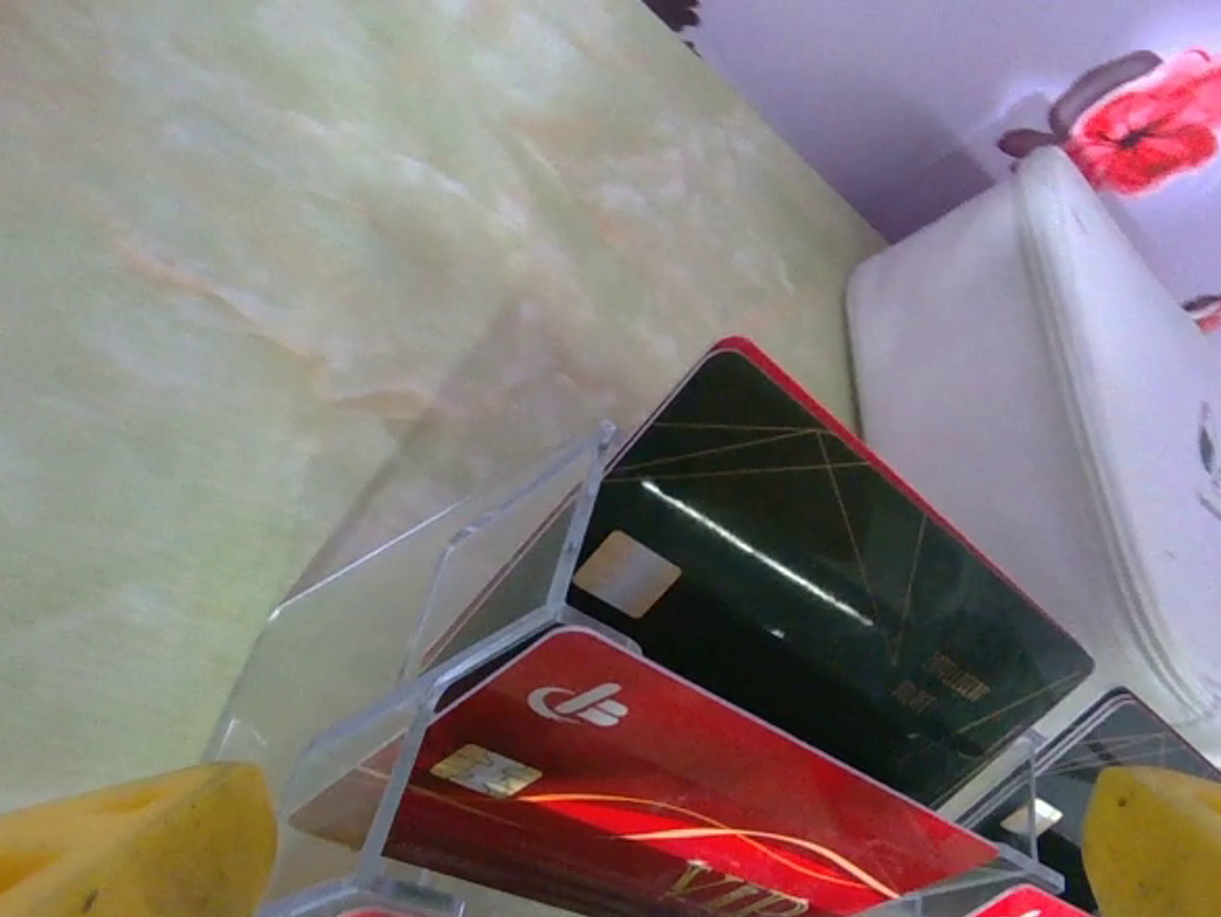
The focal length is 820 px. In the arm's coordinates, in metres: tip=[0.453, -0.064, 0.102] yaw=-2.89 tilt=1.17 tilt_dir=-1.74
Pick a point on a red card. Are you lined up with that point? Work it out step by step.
Red card: pixel (590, 786)
Spot straight below the gripper: (676, 755)
Gap right in the image: about -0.004 m
Gap up in the image: about -0.002 m
Image right, in the arm's axes = (cos(yaw), sin(yaw)) = (cos(-2.89), sin(-2.89)) = (-0.969, -0.249)
Image up, in the arm's axes = (-sin(yaw), cos(yaw)) = (0.249, -0.969)
Move = gap right * image right + gap up * image up = -0.004 * (-0.969, -0.249) + (-0.002) * (0.249, -0.969) = (0.003, 0.003) m
New position = tip + move = (0.453, -0.064) + (0.003, 0.003) = (0.456, -0.061) m
Distance to move = sqrt(0.003^2 + 0.003^2) = 0.004 m
Lined up (within 0.02 m)? 0.004 < 0.02, so yes
